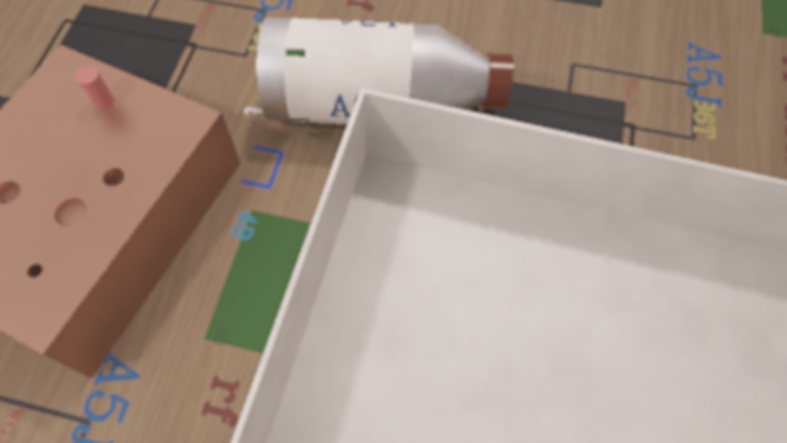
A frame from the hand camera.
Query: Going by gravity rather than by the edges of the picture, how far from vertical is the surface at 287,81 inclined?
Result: 37°
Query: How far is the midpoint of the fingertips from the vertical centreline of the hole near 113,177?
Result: 20.3cm
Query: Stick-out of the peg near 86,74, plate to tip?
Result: 1.9cm
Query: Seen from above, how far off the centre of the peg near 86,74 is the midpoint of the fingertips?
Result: 25.0cm
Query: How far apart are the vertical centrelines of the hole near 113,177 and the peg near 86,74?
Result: 5.0cm
